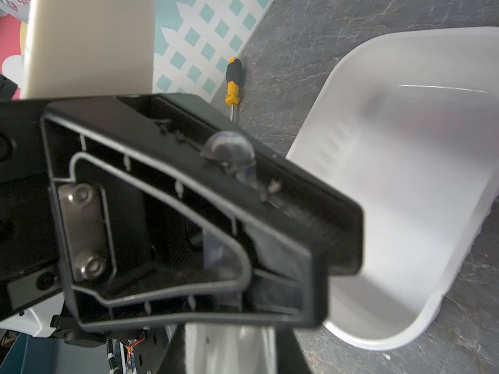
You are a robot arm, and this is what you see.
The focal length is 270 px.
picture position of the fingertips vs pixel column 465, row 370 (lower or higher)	higher
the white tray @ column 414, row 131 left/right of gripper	right
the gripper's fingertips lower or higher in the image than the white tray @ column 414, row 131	lower
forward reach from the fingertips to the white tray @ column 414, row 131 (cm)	19.6
